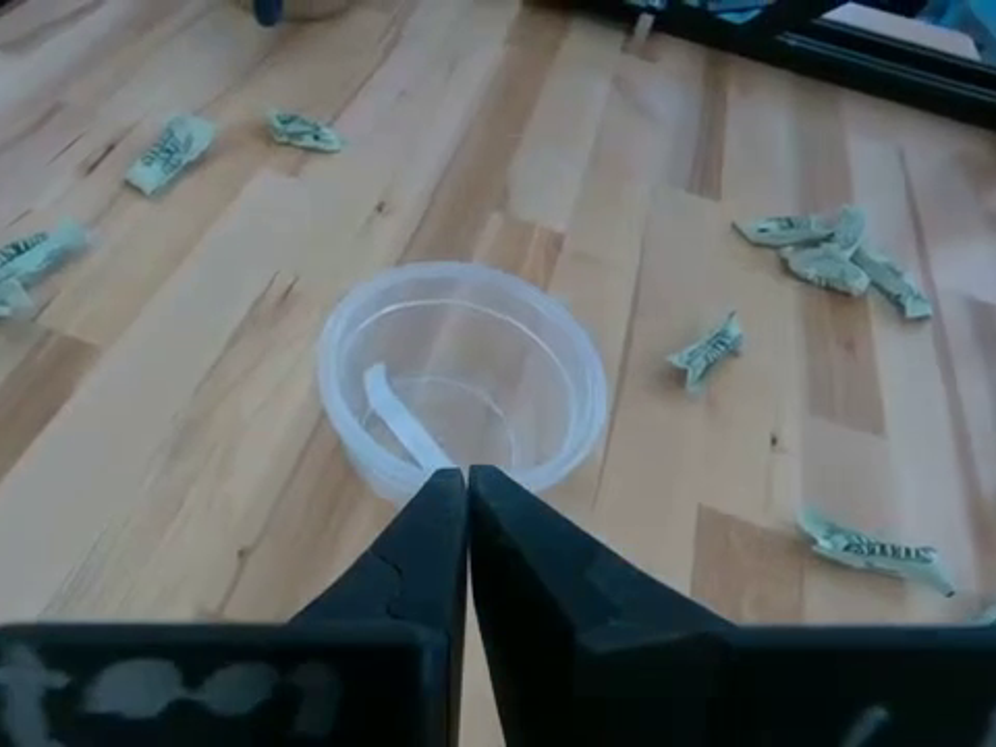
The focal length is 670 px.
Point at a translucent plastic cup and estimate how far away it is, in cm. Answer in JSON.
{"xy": [459, 360], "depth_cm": 30.6}
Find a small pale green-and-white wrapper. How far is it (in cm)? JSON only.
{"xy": [843, 542], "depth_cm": 27.4}
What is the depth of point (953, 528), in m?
0.299
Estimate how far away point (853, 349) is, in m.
0.360
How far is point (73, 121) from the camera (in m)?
0.386
